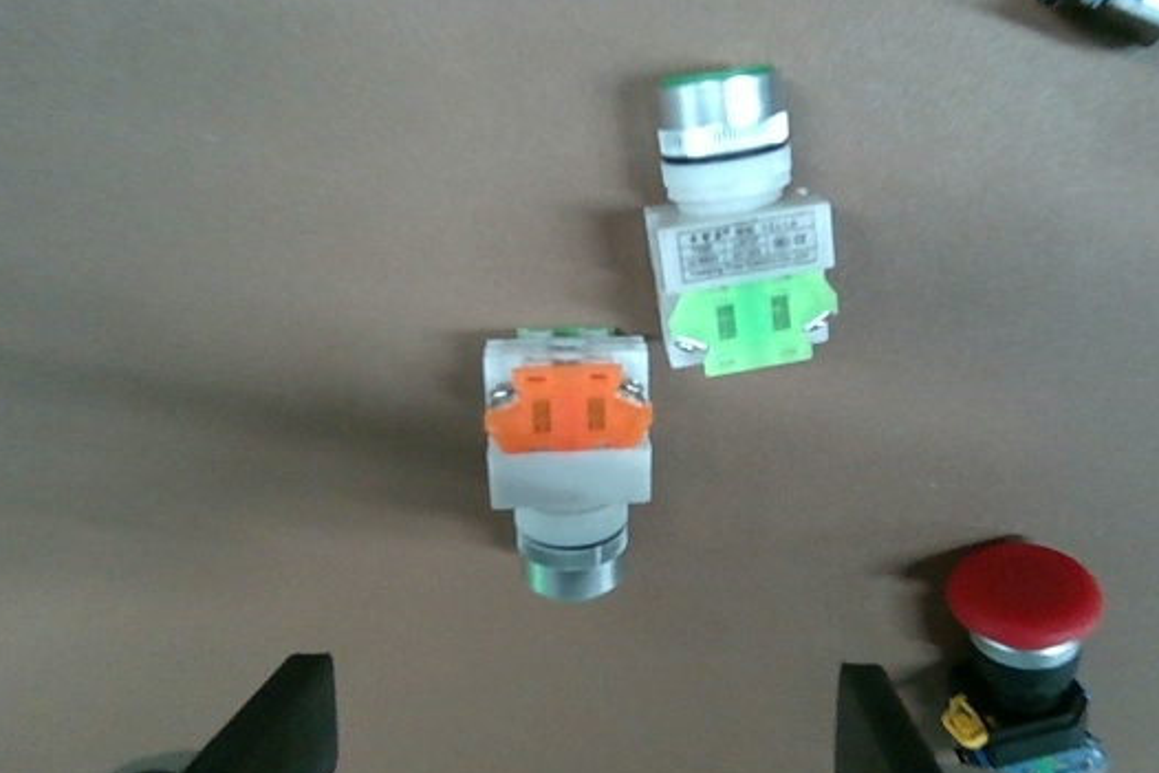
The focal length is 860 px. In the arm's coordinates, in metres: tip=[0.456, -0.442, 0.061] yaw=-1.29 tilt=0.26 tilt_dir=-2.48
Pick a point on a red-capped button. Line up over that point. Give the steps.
Red-capped button: at (1023, 595)
Where the gripper would land: (579, 589)
Error right in the picture ≈ 0.115 m
Error up in the picture ≈ -0.012 m
Picture right, in the arm's axes = (cos(yaw), sin(yaw)) = (cos(-1.29), sin(-1.29)) = (0.277, -0.961)
Picture up, in the arm's axes = (-sin(yaw), cos(yaw)) = (0.961, 0.277)
Move = error right × picture right + error up × picture up = 0.115 × (0.277, -0.961) + (-0.012) × (0.961, 0.277) = (0.020, -0.114) m
Target = tip + move = (0.456, -0.442) + (0.020, -0.114) = (0.476, -0.556) m
Distance to move = √(0.020² + (-0.114)²) = 0.116 m
Already lined up (within 0.02 m)? 0.116 ≥ 0.02, so no
